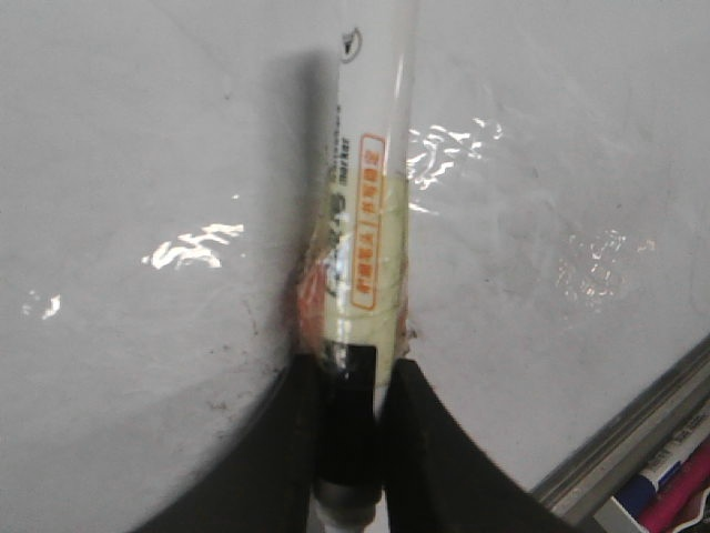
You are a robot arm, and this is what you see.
[request] Guess how far point <348, 132> is from the lens. I need it in cm. Just the number.
[reply] 10.6
[request] is point <234, 410> more distant from the lens than point <473, 131>
Yes or no?
[reply] no
[request] Measure how far point <221, 401> and point <348, 132> are from each other. I need it in cm. Just the number.
[reply] 6.4
[request] Which is closer: point <489, 142>, point <2, 347>?
[reply] point <2, 347>
[request] Has point <221, 401> got more than 9 centimetres of space between it and the camera? Yes or no?
[reply] yes
[request] Need depth of point <127, 375> from the camera. I need it in cm. Just the number.
[reply] 11.0
[request] Compute the norm of the vector from point <473, 131> to point <489, 142>. I need it in cm. Just the number.
[reply] 0.7
